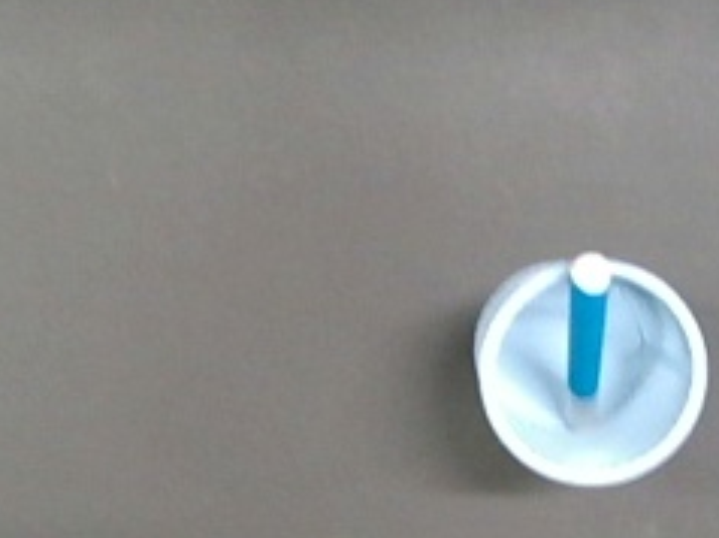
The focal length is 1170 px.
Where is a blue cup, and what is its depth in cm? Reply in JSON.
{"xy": [675, 385], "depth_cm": 49.0}
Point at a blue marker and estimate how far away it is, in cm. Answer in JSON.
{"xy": [587, 330], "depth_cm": 47.6}
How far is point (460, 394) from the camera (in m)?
0.565
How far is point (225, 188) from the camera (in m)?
0.553
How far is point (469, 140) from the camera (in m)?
0.548
